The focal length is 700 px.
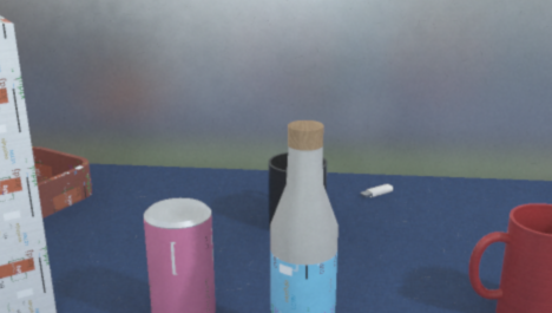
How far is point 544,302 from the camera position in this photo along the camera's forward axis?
68.2cm

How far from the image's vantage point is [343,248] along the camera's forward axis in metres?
0.877

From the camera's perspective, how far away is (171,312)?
698 millimetres

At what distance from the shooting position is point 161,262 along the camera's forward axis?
68.2 cm

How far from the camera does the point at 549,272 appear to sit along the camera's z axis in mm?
670

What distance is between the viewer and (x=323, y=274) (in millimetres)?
612

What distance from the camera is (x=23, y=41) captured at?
121.0cm

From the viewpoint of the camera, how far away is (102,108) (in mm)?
1236

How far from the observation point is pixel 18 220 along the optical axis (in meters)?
0.676
